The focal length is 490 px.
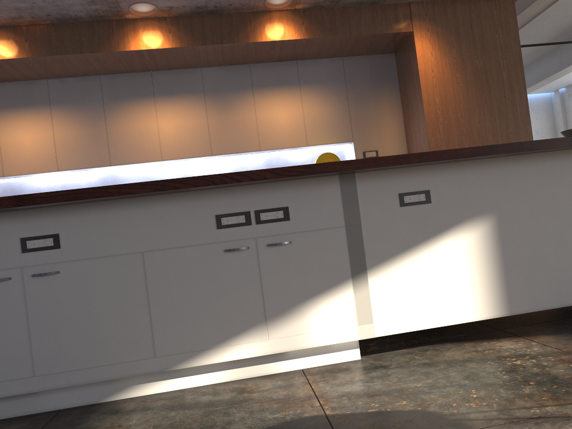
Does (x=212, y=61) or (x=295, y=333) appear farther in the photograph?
(x=212, y=61)

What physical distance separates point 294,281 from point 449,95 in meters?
3.16

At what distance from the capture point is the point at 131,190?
7.02 ft

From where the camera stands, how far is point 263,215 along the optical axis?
7.65 ft

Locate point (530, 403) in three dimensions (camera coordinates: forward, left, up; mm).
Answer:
(1630, -738, -586)

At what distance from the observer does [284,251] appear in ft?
7.69

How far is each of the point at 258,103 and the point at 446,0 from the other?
2.07 metres

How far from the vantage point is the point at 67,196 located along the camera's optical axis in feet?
6.90

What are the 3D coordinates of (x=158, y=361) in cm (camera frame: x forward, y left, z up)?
(225, 68, -62)

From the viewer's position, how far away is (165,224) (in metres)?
2.27

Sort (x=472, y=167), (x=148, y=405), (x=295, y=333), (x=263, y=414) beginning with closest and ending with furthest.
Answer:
(x=263, y=414) → (x=148, y=405) → (x=295, y=333) → (x=472, y=167)

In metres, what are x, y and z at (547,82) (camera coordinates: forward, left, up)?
(11.61, -5.64, 3.35)

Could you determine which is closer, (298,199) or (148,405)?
(148,405)

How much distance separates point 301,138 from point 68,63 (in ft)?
7.40

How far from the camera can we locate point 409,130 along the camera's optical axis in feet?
16.8

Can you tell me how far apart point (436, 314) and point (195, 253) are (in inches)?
47.5

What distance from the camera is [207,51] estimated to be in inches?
180

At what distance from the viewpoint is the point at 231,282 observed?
2.30m

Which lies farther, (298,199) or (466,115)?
(466,115)

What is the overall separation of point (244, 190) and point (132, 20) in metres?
2.87

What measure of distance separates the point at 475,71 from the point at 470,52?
19 cm

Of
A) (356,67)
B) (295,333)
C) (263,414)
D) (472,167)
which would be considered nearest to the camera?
(263,414)

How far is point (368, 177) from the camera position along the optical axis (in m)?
2.42
